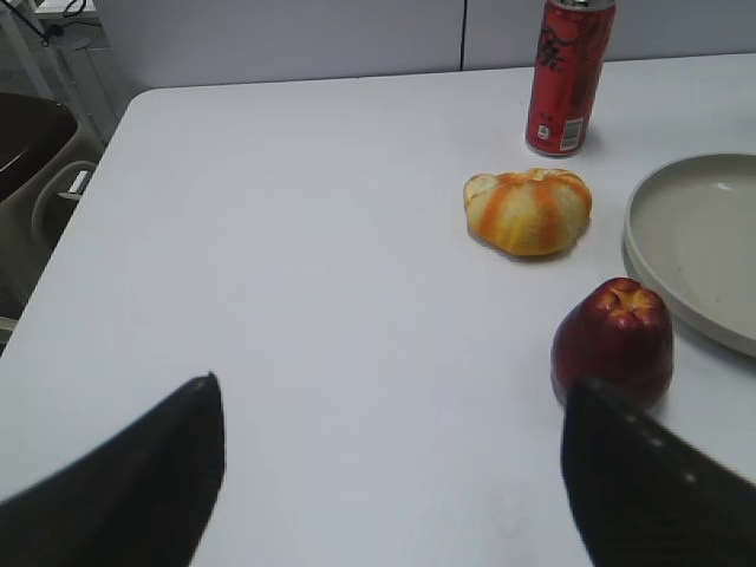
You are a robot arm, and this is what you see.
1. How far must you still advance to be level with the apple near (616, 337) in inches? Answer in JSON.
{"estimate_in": 8.0}
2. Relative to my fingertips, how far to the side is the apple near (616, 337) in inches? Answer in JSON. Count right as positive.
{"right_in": 5.3}
